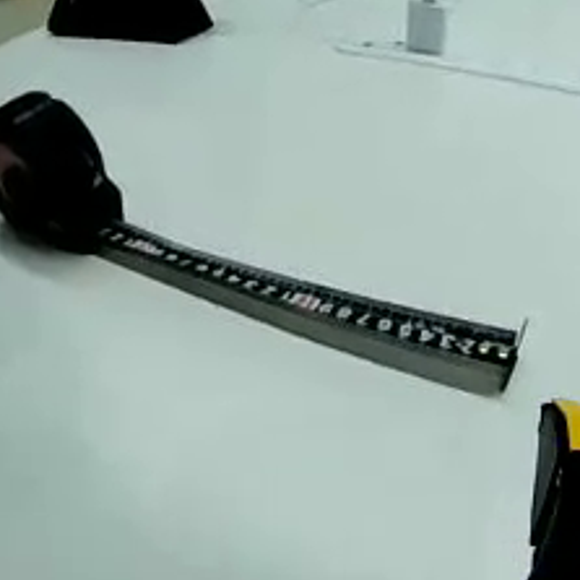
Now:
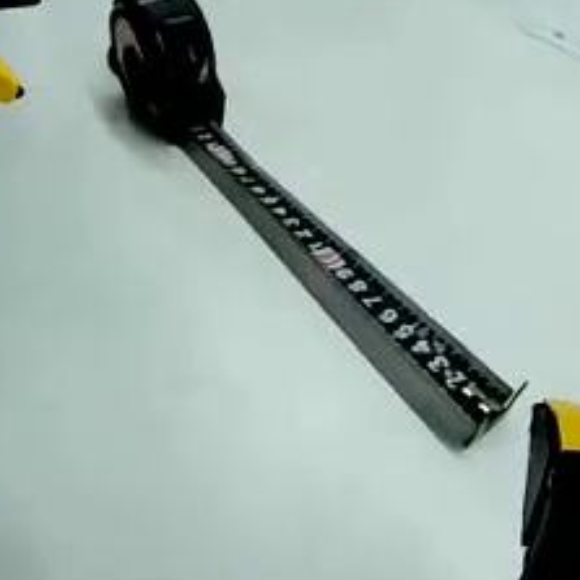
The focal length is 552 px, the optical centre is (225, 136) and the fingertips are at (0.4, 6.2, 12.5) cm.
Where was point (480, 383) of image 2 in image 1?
[490, 338]
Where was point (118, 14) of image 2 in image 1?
out of view
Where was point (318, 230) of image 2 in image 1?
[279, 282]
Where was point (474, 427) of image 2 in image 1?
[505, 372]
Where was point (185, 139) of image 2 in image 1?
[98, 245]
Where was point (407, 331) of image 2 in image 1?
[407, 329]
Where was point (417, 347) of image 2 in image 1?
[423, 337]
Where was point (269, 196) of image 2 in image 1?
[214, 270]
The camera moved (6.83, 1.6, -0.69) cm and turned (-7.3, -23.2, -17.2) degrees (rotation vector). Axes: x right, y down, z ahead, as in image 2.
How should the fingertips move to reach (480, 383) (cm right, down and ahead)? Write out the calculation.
Same point in image 1: (490, 338)
Lens distortion: large, but it has little effect on this depth
Without the rotation = (490, 338) rotated by (7.3, 23.2, 17.2) degrees = (728, 435)
Parallax in x = 728 - 480 = 248 px
Pixels from centre = 728 - 225 = 503 px
Depth = (focal length × move right - pixels from centre × move ahead) / parallax = (552 × 6.83 - 503 × (-0.69)) / 248 = (3770.16 - (-347.07)) / 248 = 4117.23 / 248 = 16.6 cm
Right of the camera ≈ 9.0 cm
Down from the camera ≈ 8.7 cm
From the fingertips = (right, down, depth) - fingertips = (9.0, 8.7, 16.6) - (0.4, 6.2, 12.5) = (8.6, 2.5, 4.1) cm
Between the fingers? no
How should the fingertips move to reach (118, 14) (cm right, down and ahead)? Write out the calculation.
Same point in image 1: out of view, so can't triangulate
Estimated depth ≈ 33.7 cm
Right of the camera ≈ -6.7 cm
Down from the camera ≈ -7.7 cm
From the fingertips = (right, down, depth) - fingertips = (-6.7, -7.7, 33.7) - (0.4, 6.2, 12.5) = (-7.1, -13.9, 21.2) cm
Between the fingers? no
